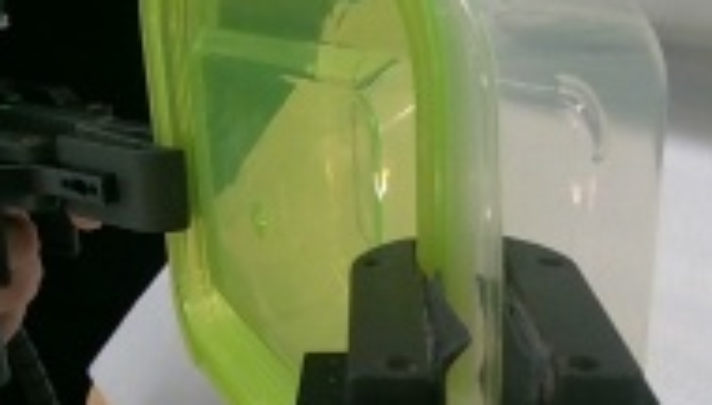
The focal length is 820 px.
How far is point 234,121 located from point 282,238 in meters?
0.033

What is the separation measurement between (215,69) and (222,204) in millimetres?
36

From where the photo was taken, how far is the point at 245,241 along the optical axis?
222mm

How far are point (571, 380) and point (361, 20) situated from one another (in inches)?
4.65

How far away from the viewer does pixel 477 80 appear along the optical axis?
0.094m

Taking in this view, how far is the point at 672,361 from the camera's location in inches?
10.01

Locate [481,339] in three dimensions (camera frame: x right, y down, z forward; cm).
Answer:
(1.5, 1.6, 9.6)

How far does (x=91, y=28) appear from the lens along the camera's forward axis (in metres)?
1.134

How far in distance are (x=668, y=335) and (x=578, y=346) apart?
0.202 m

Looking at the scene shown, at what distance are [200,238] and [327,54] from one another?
8.0 cm

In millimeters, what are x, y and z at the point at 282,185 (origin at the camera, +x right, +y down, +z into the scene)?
(-18, -4, 203)

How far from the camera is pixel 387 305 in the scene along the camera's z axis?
8.9 centimetres

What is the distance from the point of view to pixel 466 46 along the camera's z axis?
0.309 feet

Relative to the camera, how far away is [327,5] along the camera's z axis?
18.2 centimetres

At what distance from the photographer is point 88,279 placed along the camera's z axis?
127.4 cm

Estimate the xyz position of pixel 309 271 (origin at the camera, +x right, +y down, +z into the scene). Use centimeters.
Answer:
(-1.1, 1.7, 20.3)

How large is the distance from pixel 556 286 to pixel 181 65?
6.27 inches

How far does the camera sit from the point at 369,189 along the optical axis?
181 millimetres
